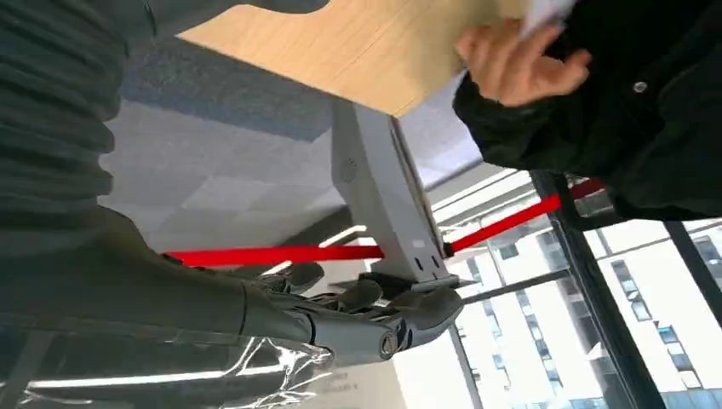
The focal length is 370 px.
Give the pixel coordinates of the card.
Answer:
(545,11)

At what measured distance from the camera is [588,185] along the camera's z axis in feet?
2.838

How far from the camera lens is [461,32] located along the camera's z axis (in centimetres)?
44.4

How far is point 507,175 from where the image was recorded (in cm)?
344.0
